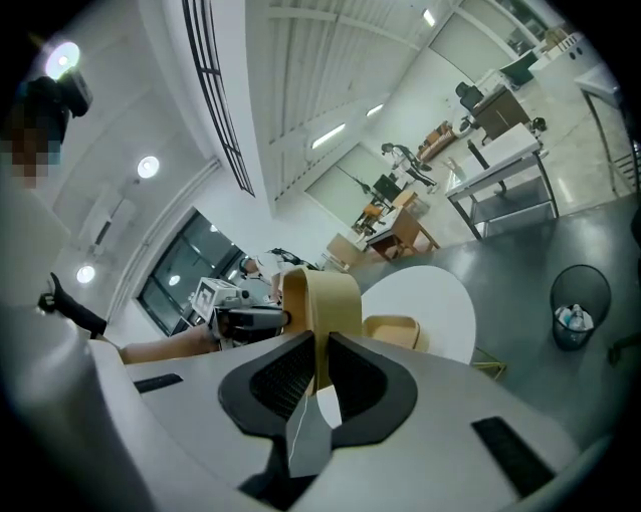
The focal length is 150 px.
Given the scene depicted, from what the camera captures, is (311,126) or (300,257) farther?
(300,257)

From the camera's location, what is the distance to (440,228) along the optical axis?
1862 mm

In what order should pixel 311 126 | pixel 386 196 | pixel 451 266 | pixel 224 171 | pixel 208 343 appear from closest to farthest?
1. pixel 208 343
2. pixel 451 266
3. pixel 311 126
4. pixel 224 171
5. pixel 386 196

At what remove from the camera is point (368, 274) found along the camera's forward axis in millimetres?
2451

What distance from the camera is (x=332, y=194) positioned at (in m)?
4.466

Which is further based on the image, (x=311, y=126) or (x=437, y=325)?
(x=311, y=126)

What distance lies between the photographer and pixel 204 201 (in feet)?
11.571

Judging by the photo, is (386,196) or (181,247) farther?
(386,196)

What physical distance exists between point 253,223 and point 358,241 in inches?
111.31

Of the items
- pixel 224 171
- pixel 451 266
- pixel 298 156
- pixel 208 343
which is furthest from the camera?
pixel 224 171

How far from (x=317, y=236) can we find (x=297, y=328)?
3886mm

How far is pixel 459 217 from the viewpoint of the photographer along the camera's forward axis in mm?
1605

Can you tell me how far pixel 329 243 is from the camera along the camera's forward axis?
4096 millimetres

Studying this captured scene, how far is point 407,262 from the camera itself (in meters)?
1.672

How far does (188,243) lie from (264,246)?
2.342 metres

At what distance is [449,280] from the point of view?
28.1 cm

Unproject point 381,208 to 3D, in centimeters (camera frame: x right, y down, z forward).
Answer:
(190.8, -150.8, 448.6)

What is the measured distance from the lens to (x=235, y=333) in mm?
236

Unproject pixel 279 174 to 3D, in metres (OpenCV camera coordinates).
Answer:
(-0.912, -1.843, 3.129)

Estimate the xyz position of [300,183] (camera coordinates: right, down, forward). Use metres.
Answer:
(-0.579, -2.156, 4.234)

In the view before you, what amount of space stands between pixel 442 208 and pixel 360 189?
10.028ft

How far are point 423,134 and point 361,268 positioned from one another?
5.360 metres

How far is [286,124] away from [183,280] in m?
4.502
